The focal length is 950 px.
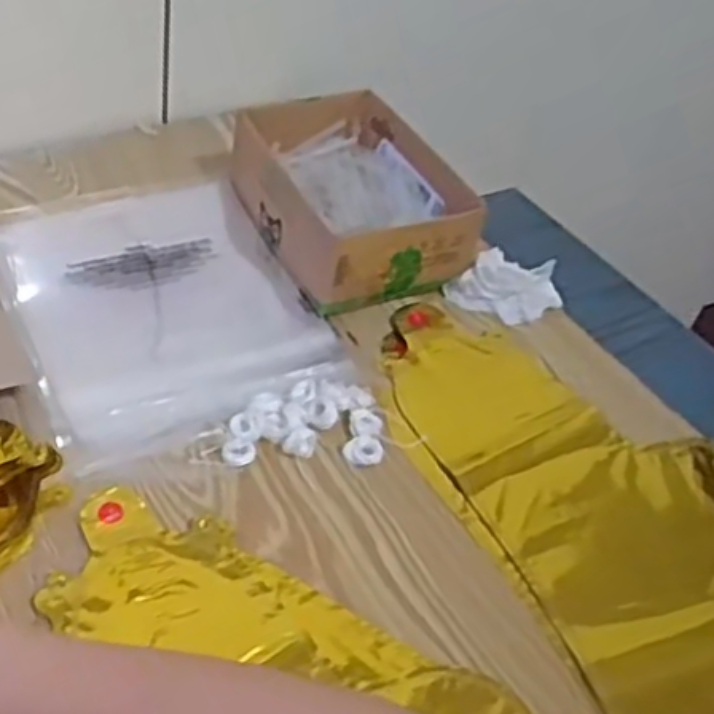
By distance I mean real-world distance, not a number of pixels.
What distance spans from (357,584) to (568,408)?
8.34 inches

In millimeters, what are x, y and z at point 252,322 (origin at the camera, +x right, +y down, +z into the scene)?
(-79, -25, 699)

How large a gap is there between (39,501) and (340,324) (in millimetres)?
264

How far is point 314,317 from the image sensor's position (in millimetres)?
698

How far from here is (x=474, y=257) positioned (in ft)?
2.436

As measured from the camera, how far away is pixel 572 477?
25.20 inches

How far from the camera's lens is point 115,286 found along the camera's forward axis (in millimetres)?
703

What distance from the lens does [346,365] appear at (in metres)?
0.670

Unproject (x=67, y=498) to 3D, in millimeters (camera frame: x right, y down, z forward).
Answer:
(-175, 85, 547)

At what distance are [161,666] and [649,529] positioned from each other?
365mm

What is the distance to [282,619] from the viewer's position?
51.4 centimetres

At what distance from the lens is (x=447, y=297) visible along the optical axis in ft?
2.495

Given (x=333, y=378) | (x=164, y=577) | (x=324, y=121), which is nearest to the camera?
(x=164, y=577)

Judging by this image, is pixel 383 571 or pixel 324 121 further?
pixel 324 121

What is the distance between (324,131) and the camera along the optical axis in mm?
813

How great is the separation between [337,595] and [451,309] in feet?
0.931

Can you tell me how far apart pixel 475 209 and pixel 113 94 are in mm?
345

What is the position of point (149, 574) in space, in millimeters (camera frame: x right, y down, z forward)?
(-118, 123, 518)

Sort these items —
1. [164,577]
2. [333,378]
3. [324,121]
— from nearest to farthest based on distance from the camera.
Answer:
[164,577], [333,378], [324,121]

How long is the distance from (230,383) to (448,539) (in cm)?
18.3

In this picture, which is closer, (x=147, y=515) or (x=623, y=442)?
(x=147, y=515)

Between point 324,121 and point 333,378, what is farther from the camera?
point 324,121

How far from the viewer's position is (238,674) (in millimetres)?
352
